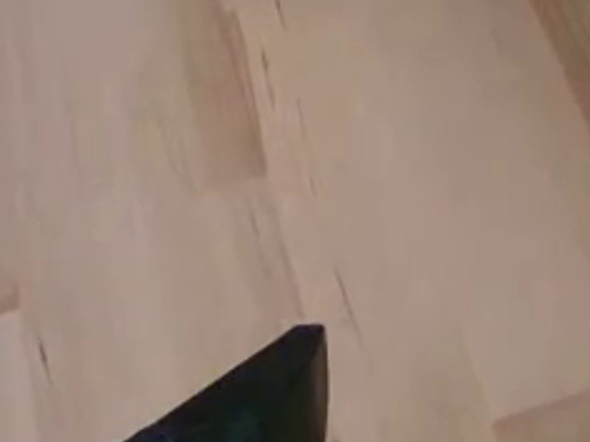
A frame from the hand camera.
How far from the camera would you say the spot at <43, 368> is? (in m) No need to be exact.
0.28 m
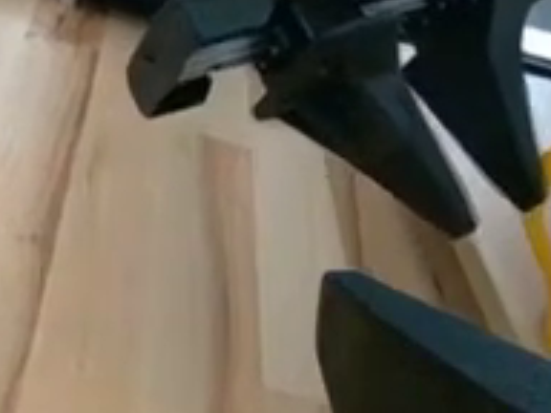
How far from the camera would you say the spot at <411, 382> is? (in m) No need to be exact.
0.09 m
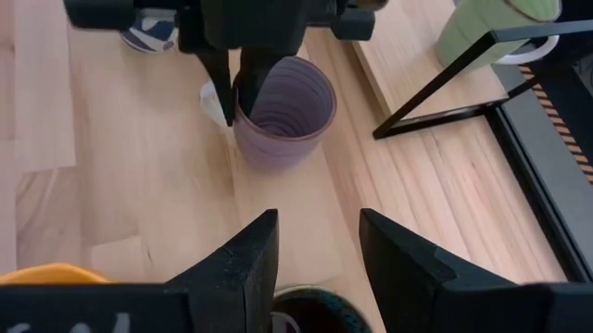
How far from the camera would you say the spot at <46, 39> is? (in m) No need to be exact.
0.31 m
